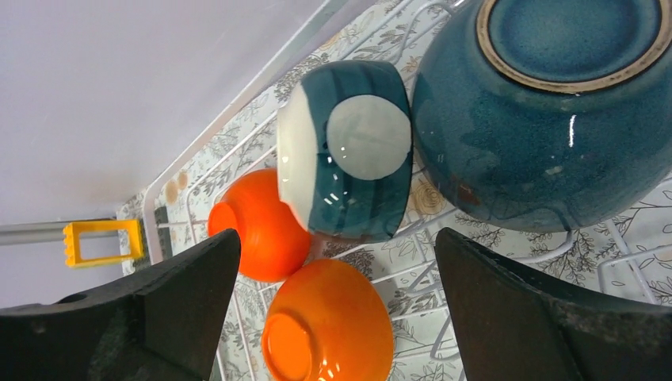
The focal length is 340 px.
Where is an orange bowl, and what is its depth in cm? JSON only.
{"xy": [327, 341], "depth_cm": 23.6}
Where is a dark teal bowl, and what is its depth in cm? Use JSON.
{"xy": [542, 107], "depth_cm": 11.6}
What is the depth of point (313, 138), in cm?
16.9
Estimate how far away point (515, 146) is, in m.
0.126
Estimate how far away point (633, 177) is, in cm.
12.4
